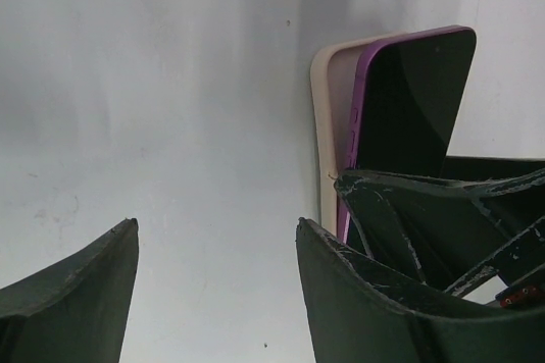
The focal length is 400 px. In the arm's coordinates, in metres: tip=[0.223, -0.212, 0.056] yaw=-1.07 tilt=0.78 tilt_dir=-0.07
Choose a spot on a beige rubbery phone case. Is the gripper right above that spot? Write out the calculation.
Beige rubbery phone case: at (333, 71)
Where the gripper would land: (169, 192)
Offset right in the image ≈ 0.096 m
Offset up in the image ≈ 0.056 m
Image right, in the arm's axes = (cos(yaw), sin(yaw)) = (cos(-1.07), sin(-1.07)) = (0.480, -0.877)
Image up, in the arm's axes = (-sin(yaw), cos(yaw)) = (0.877, 0.480)
Move = offset right · image right + offset up · image up = 0.096 · (0.480, -0.877) + 0.056 · (0.877, 0.480) = (0.095, -0.057) m
Goal = tip + move = (0.223, -0.212) + (0.095, -0.057) = (0.318, -0.269) m
Length of the move = √(0.095² + (-0.057)²) = 0.111 m
Lined up (within 0.02 m)? 0.111 ≥ 0.02, so no
